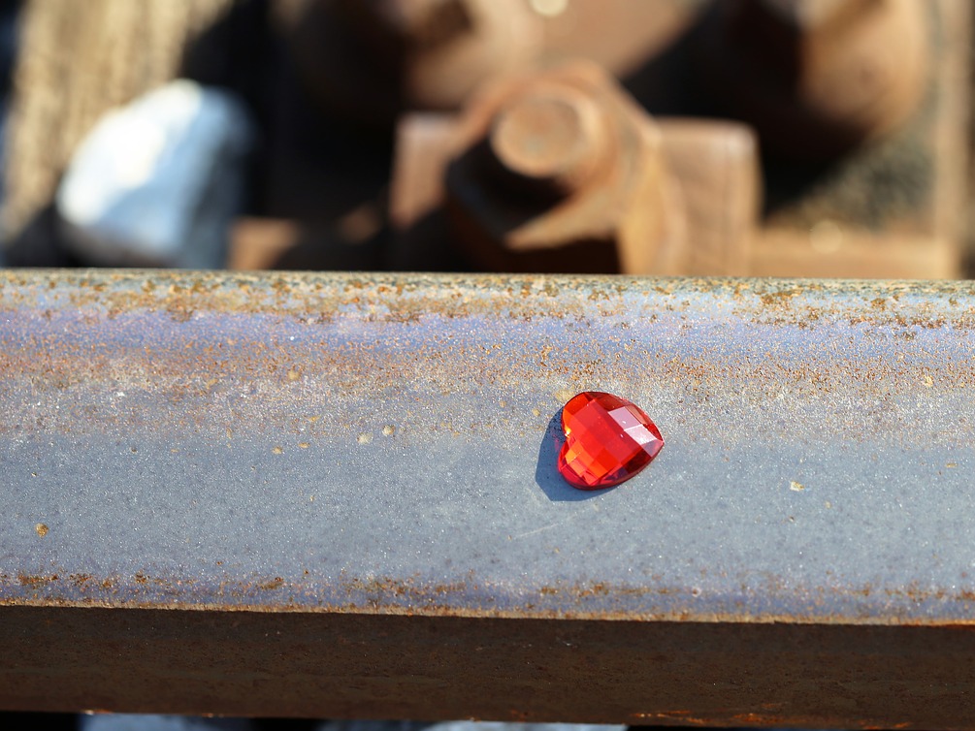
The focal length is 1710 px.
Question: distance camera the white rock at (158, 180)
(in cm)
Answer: Looks like 46.9 centimeters.

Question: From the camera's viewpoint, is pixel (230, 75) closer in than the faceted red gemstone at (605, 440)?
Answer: no

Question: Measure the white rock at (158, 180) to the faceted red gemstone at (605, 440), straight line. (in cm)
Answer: Estimated: 23.2 centimeters.

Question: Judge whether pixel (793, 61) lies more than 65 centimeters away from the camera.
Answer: no

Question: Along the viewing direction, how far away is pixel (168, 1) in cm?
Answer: Roughly 51.1 centimeters.

